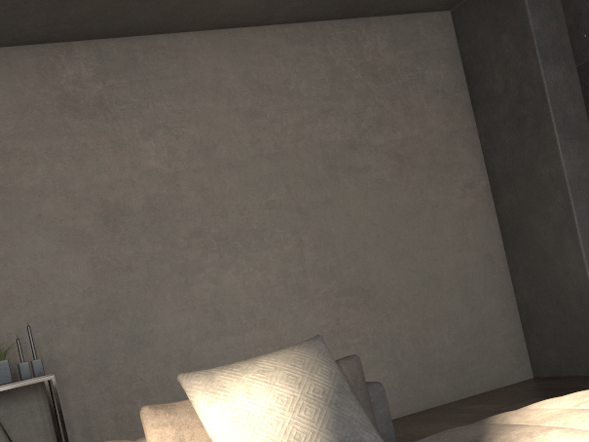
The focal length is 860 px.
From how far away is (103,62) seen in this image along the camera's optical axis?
210 inches

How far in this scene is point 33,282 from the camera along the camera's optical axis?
4911 mm

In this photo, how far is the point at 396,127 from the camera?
6.18 m

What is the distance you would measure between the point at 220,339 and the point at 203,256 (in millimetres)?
530

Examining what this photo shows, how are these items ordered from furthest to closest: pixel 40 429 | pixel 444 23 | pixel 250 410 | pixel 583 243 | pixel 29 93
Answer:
pixel 444 23 > pixel 583 243 > pixel 29 93 > pixel 40 429 > pixel 250 410

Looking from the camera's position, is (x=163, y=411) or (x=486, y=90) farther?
(x=486, y=90)

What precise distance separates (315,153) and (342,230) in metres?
0.55

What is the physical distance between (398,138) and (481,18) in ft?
3.33

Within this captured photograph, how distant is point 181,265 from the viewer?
531cm

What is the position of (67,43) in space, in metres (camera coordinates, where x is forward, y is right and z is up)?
(5.27, -1.38, 1.07)

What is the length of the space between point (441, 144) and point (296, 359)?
386cm

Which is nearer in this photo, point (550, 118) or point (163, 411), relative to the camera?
point (163, 411)

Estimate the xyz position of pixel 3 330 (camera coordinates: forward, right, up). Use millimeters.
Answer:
(4787, -1660, -621)

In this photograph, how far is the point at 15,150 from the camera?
5.01 m

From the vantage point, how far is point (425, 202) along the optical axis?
617cm

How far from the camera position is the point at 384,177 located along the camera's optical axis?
238 inches

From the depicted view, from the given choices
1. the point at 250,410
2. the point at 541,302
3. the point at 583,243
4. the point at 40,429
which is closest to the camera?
the point at 250,410

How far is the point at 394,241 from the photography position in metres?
6.00

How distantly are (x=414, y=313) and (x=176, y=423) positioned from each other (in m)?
3.58

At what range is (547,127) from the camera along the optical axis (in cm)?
584

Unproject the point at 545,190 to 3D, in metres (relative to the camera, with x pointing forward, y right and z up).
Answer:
(5.94, 1.68, 0.20)

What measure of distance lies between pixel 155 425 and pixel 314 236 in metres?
3.27

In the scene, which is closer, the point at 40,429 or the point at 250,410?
the point at 250,410
